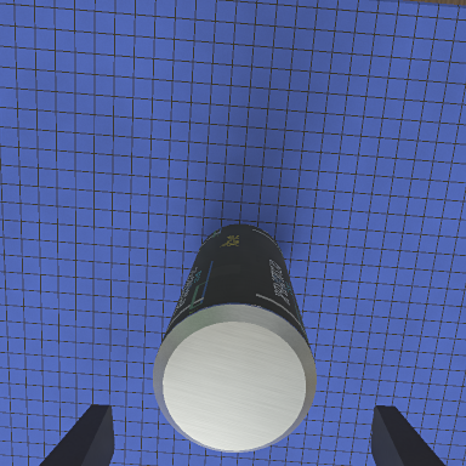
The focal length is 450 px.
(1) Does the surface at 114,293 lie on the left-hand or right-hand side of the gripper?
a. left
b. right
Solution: a
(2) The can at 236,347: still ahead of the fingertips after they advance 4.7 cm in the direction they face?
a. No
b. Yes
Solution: a
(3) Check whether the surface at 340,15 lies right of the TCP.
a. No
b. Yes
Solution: b
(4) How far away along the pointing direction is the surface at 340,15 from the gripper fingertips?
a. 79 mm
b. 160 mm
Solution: b
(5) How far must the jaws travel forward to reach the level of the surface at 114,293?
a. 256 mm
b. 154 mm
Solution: b
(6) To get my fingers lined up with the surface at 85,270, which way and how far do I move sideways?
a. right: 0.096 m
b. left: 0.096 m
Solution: b
